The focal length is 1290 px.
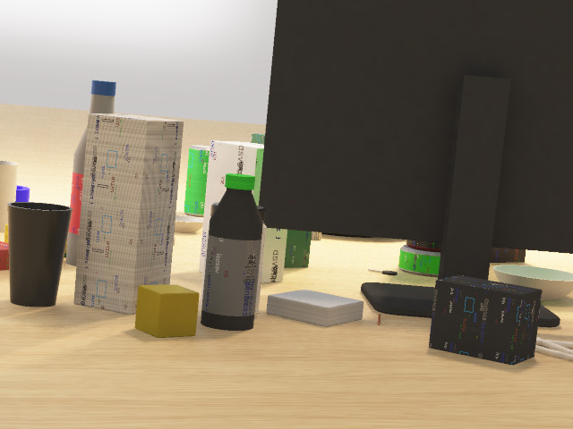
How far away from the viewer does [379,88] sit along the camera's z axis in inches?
59.68

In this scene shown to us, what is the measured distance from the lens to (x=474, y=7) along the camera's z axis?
59.55 inches

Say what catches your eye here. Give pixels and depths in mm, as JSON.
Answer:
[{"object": "box", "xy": [314, 307], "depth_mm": 1365}, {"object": "cube", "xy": [166, 310], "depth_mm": 1226}]

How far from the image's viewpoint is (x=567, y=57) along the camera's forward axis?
1.53 meters

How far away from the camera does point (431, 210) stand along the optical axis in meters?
1.54

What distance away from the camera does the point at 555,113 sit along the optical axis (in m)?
1.53

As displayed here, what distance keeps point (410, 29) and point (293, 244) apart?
0.38m

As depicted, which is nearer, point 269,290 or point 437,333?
point 437,333

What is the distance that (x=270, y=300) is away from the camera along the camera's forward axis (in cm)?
139.6

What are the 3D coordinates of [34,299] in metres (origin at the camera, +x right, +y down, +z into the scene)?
(-0.258, 0.088, 1.316)

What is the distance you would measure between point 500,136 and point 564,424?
1.738ft

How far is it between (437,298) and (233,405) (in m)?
0.35

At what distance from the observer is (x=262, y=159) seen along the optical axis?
1571mm

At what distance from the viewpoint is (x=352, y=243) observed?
2.08 meters

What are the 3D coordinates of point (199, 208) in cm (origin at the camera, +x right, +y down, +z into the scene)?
(-15.2, -1.0, 223.5)

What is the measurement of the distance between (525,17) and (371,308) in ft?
1.28

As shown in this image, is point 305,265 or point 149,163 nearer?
point 149,163

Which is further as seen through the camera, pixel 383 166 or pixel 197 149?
pixel 197 149
